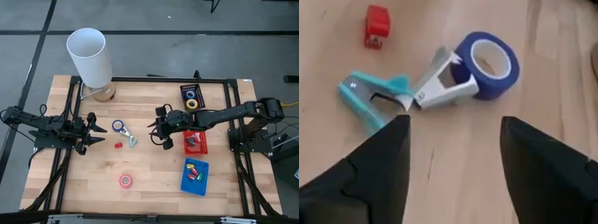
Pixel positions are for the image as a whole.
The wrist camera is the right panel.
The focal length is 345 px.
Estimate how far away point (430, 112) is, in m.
0.285
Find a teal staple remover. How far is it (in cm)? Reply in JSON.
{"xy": [375, 93], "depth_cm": 25.7}
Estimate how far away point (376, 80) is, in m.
0.261
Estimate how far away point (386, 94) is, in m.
0.258
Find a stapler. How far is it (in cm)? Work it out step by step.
Pixel: (375, 25)
Opposite edges: (375, 49), (379, 5)
Span in the image = sqrt((379 - 375)^2 + (49 - 5)^2) = 44 px
Actual span ≈ 3.8 cm
Distance from the camera = focal length * actual span / span in the image = 345 * 3.8 / 44 = 29.8 cm
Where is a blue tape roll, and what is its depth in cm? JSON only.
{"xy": [488, 64], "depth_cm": 31.1}
